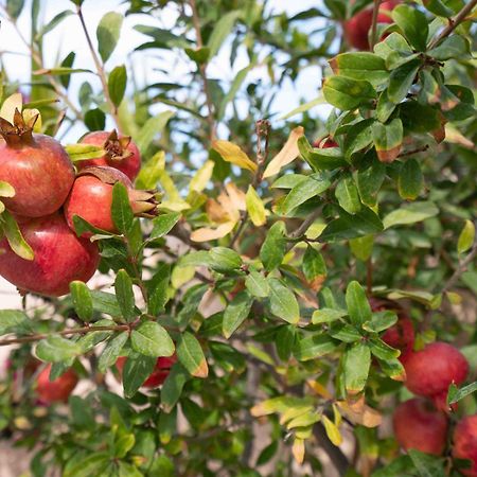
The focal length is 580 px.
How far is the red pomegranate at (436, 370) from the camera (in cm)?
72.0
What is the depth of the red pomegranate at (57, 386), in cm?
117.3
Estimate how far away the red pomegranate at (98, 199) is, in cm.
49.5
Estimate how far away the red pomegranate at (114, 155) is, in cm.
57.6
